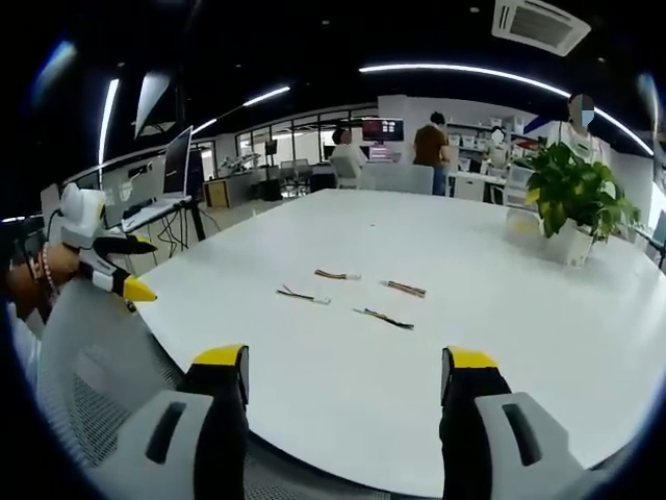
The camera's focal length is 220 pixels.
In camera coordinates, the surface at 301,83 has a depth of 151.8 inches.
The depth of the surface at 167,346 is 9.3 inches.
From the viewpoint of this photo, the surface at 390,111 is 187.0 inches away.
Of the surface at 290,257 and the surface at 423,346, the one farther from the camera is the surface at 290,257.
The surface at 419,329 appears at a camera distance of 10.8 inches.
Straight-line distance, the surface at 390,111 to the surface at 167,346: 240.6 inches.
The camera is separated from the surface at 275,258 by 19.3 inches.
